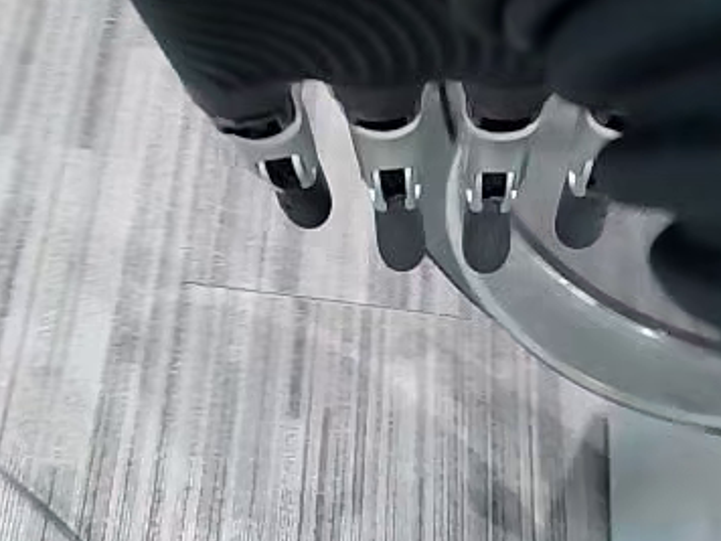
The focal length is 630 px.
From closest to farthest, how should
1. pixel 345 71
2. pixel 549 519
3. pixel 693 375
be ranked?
1. pixel 345 71
2. pixel 693 375
3. pixel 549 519

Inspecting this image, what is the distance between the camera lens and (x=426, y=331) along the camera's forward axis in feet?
2.06

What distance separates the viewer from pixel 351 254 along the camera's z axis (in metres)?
0.64

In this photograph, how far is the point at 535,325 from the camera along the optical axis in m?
0.30

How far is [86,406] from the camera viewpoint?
56.3cm

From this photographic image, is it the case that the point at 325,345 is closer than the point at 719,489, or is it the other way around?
the point at 719,489

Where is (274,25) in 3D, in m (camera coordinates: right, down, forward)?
(-0.010, -0.029, 0.083)

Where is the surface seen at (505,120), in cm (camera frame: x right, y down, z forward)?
(3.2, -3.3, 14.0)

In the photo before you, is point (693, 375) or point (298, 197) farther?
point (693, 375)

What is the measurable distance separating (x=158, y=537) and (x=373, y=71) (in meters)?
0.54

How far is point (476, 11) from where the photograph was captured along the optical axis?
66 millimetres

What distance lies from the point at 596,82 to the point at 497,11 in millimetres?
12

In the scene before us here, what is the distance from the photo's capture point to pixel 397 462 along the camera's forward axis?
0.58 m

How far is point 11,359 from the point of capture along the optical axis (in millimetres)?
567

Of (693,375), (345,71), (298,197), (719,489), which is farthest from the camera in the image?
(719,489)

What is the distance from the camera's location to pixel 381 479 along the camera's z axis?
0.58 m

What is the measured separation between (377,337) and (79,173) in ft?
0.99

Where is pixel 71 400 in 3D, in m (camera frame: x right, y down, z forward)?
(-0.236, 0.111, 0.564)

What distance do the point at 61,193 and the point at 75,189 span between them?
0.01m

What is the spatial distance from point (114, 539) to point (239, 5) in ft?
1.81

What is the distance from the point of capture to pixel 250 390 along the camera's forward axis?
585 millimetres

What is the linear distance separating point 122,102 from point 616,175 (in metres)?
0.64
